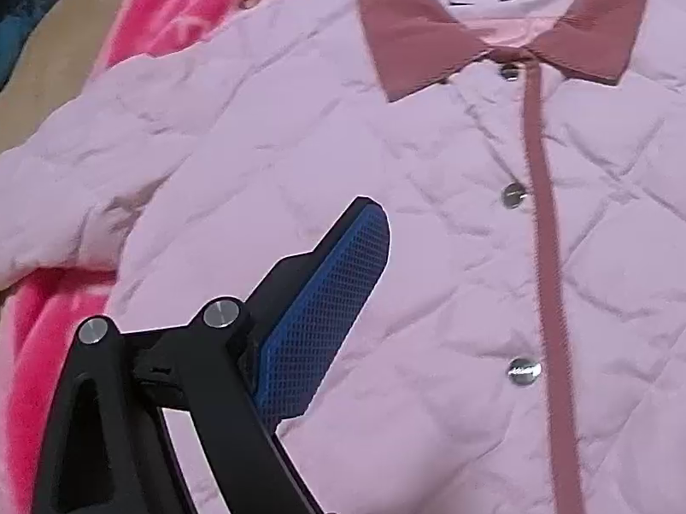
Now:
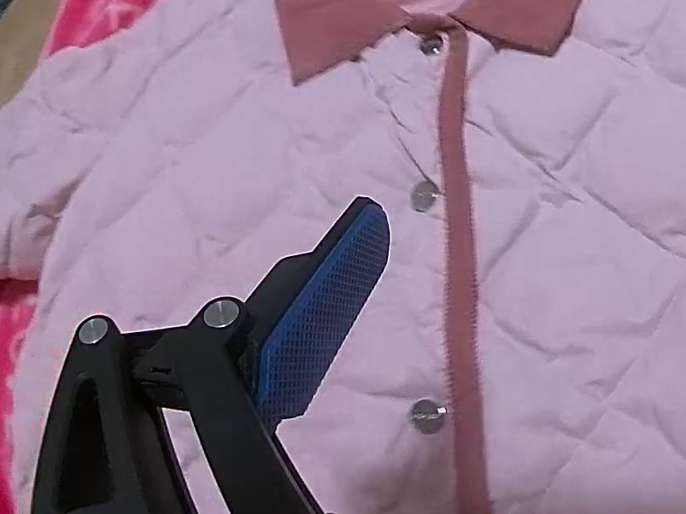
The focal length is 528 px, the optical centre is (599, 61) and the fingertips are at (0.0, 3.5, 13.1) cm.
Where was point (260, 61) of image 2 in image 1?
[351, 80]
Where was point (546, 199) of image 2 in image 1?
[613, 198]
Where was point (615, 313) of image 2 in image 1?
[674, 284]
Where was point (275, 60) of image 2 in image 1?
[366, 79]
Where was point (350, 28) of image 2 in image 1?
[438, 55]
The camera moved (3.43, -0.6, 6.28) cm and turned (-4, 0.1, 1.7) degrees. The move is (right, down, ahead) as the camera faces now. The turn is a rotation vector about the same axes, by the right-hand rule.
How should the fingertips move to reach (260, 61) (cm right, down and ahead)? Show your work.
In image 1: (351, 80)
Lens distortion: too large to triangulate
Estimated depth ≈ 26.9 cm
Right of the camera ≈ -20.3 cm
Down from the camera ≈ 0.0 cm
From the fingertips = (right, down, depth) − fingertips = (-20.3, 0.0, 26.9) − (0.0, 3.5, 13.1) = (-20.3, -3.5, 13.8) cm
Is that point where the fingertips would close? no
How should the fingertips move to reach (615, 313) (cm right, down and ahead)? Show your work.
In image 1: (674, 284)
Lens distortion: noticeable, but triangulation still works here
With the camera's turn undone = (674, 284) rotated by (4, -0.1, -1.7) degrees = (677, 239)
Shift in y = 239 − 313 = -74 px
Pixels from centre = 239 − 61 = 178 px
Depth = (focal length × move down − pixels from centre × move ahead) / shift = (528 × (-0.6) − 178 × 6.28) / (-74) = (-316.8 − 1117.84) / (-74) = -1434.64 / (-74) = 19.4 cm
Right of the camera ≈ 0.6 cm
Down from the camera ≈ 10.0 cm
From the fingertips = (right, down, depth) − fingertips = (0.6, 10.0, 19.4) − (0.0, 3.5, 13.1) = (0.6, 6.5, 6.3) cm
Is that point where the fingertips would close? no
